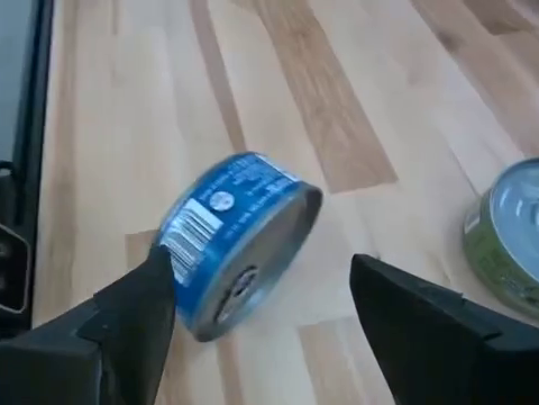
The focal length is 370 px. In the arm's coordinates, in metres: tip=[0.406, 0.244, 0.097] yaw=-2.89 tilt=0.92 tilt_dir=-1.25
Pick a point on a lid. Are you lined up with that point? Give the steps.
Lid: at (538, 198)
Going straight down, the gripper lands at: (270, 336)
Offset right in the image ≈ 0.143 m
Offset up in the image ≈ 0.061 m
Image right, in the arm's axes = (cos(yaw), sin(yaw)) = (cos(-2.89), sin(-2.89)) = (-0.969, -0.249)
Image up, in the arm's axes = (-sin(yaw), cos(yaw)) = (0.249, -0.969)
Move = offset right · image right + offset up · image up = 0.143 · (-0.969, -0.249) + 0.061 · (0.249, -0.969) = (-0.123, -0.095) m
Goal = tip + move = (0.406, 0.244) + (-0.123, -0.095) = (0.283, 0.149) m
Length of the move = √((-0.123)² + (-0.095)²) = 0.155 m
Lined up (within 0.02 m)? 0.155 ≥ 0.02, so no
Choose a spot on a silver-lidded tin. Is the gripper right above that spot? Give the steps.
Silver-lidded tin: at (236, 225)
Going straight down, the gripper lands at: (270, 336)
Offset right in the image ≈ -0.011 m
Offset up in the image ≈ 0.019 m
Image right, in the arm's axes = (cos(yaw), sin(yaw)) = (cos(-2.89), sin(-2.89)) = (-0.969, -0.249)
Image up, in the arm's axes = (-sin(yaw), cos(yaw)) = (0.249, -0.969)
Move = offset right · image right + offset up · image up = -0.011 · (-0.969, -0.249) + 0.019 · (0.249, -0.969) = (0.015, -0.016) m
Goal = tip + move = (0.406, 0.244) + (0.015, -0.016) = (0.421, 0.228) m
Length of the move = √(0.015² + (-0.016)²) = 0.022 m
Lined up (within 0.02 m)? 0.022 ≥ 0.02, so no
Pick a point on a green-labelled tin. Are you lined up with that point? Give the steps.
Green-labelled tin: at (526, 221)
Going straight down, the gripper lands at: (270, 336)
Offset right in the image ≈ 0.131 m
Offset up in the image ≈ 0.048 m
Image right, in the arm's axes = (cos(yaw), sin(yaw)) = (cos(-2.89), sin(-2.89)) = (-0.969, -0.249)
Image up, in the arm's axes = (-sin(yaw), cos(yaw)) = (0.249, -0.969)
Move = offset right · image right + offset up · image up = 0.131 · (-0.969, -0.249) + 0.048 · (0.249, -0.969) = (-0.115, -0.079) m
Goal = tip + move = (0.406, 0.244) + (-0.115, -0.079) = (0.291, 0.165) m
Length of the move = √((-0.115)² + (-0.079)²) = 0.140 m
Lined up (within 0.02 m)? 0.140 ≥ 0.02, so no
